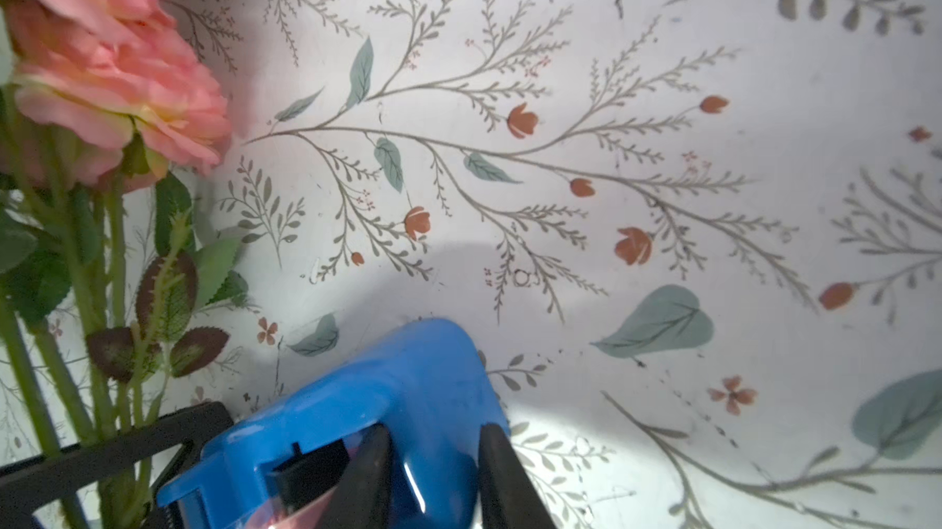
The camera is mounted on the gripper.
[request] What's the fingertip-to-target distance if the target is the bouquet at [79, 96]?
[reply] The bouquet at [79, 96] is located 14.9 centimeters from the end effector's fingertips.
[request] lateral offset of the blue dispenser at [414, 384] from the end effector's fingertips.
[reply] The lateral shift required before the jaws line up with the blue dispenser at [414, 384] is 0.7 centimeters to the left.
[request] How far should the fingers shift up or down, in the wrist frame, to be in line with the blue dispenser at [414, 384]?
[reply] On the wrist cam picture, the blue dispenser at [414, 384] is away from where the fingers aim, vertically, by 1.1 centimeters up.
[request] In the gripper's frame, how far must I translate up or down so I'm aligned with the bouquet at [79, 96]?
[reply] The up/down move of the end effector in its own frame that lines it up with the bouquet at [79, 96] is 7.8 centimeters up.
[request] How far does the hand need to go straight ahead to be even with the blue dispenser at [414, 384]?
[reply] Only counting the approach direction, the blue dispenser at [414, 384] is forward of the fingertip plane by 1.0 centimeters.
